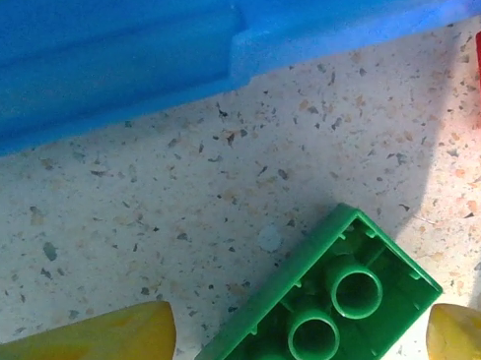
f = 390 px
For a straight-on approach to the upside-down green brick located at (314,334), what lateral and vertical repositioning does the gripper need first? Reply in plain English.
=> Lining up the fingers on the upside-down green brick located at (314,334) means moving them 0.4 cm to the right and 1.3 cm down.
